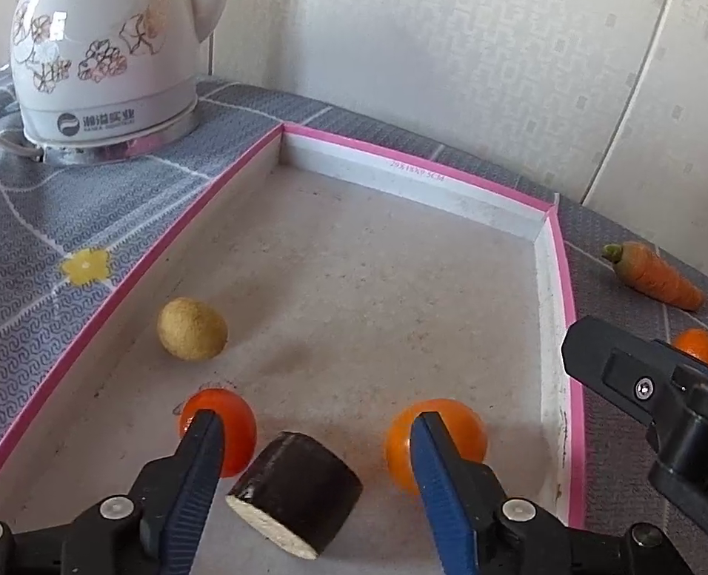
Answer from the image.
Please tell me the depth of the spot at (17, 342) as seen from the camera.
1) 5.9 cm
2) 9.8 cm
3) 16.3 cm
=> 3) 16.3 cm
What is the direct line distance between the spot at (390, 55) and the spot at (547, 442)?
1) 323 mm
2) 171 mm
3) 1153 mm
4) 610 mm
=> 1) 323 mm
